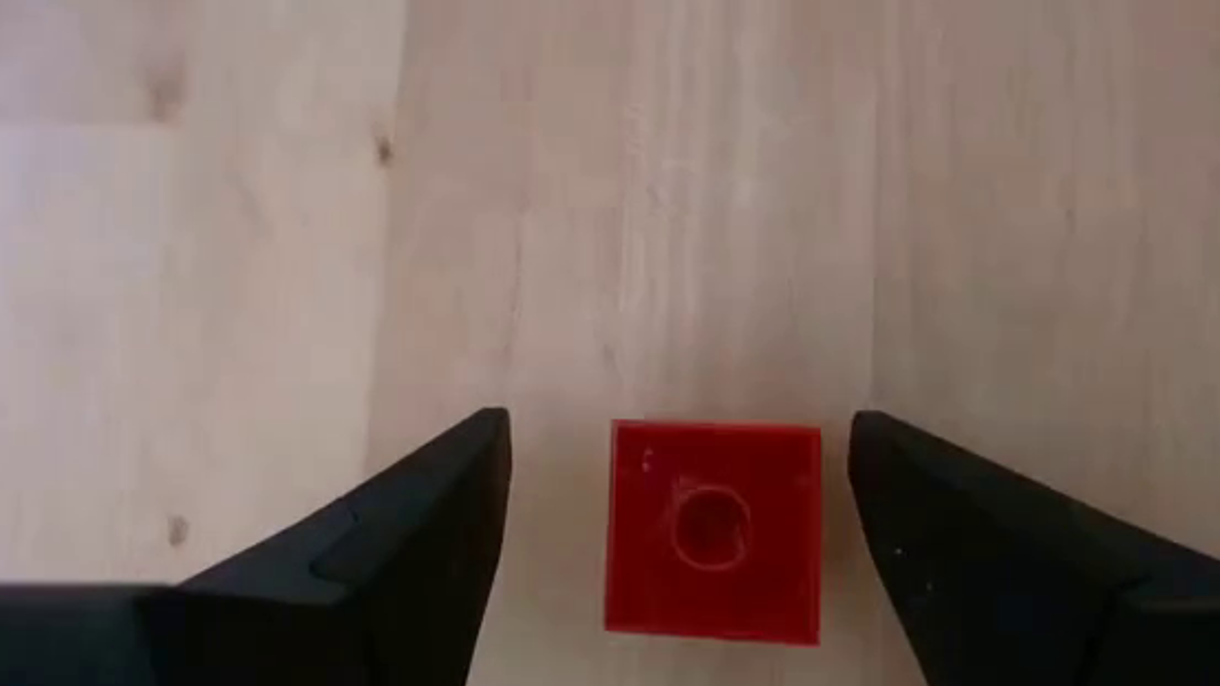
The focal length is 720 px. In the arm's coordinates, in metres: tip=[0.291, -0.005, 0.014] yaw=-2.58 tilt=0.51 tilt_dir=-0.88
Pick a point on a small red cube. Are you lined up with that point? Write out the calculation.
Small red cube: pixel (713, 537)
Where the gripper would land: (681, 453)
Error right in the picture ≈ 0.005 m
Error up in the picture ≈ -0.013 m
Picture right, in the arm's axes = (cos(yaw), sin(yaw)) = (cos(-2.58), sin(-2.58)) = (-0.846, -0.533)
Picture up, in the arm's axes = (-sin(yaw), cos(yaw)) = (0.533, -0.846)
Move = error right × picture right + error up × picture up = 0.005 × (-0.846, -0.533) + (-0.013) × (0.533, -0.846) = (-0.011, 0.008) m
New position = tip + move = (0.291, -0.005) + (-0.011, 0.008) = (0.280, 0.003) m
Distance to move = √((-0.011)² + 0.008²) = 0.014 m
Lined up (within 0.02 m)? 0.014 < 0.02, so yes
